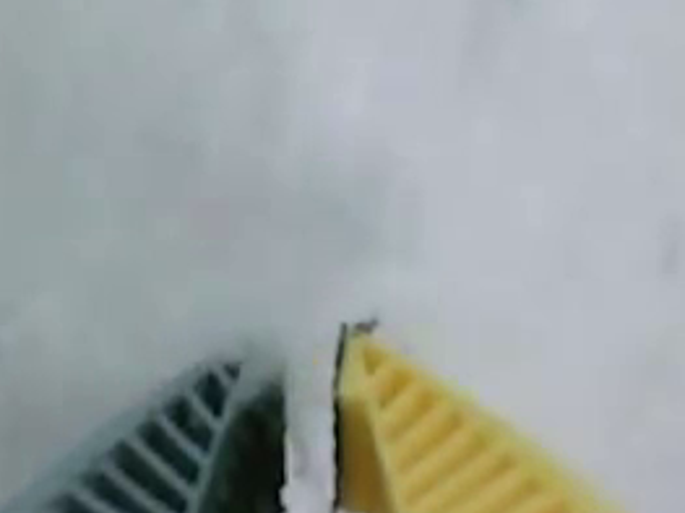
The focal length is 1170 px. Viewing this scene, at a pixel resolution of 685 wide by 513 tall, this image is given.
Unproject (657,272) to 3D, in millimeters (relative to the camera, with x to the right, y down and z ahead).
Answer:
(41, 2, 154)

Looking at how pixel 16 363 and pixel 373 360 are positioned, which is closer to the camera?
pixel 373 360

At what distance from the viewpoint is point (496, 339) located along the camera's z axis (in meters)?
0.156

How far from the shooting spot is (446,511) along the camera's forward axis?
0.348 feet

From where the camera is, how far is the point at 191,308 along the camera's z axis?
159 mm

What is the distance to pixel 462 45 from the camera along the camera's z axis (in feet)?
0.517

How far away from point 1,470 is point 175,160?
0.155ft

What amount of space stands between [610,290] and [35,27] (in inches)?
3.41

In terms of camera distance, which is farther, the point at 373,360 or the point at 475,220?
the point at 475,220

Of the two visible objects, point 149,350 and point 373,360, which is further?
point 149,350

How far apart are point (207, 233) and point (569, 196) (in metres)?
0.049

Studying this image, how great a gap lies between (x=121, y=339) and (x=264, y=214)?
2.6 cm

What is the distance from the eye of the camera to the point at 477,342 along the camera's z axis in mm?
156

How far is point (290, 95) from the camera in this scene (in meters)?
0.159

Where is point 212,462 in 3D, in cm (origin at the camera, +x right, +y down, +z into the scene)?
(-1.2, 1.9, 11.4)

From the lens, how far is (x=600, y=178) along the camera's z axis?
155mm

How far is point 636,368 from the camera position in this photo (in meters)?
0.154

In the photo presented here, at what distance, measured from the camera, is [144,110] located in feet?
0.528

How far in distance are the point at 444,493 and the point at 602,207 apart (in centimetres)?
6.0

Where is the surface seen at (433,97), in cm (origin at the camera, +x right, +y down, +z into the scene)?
(1.2, -2.1, 15.8)
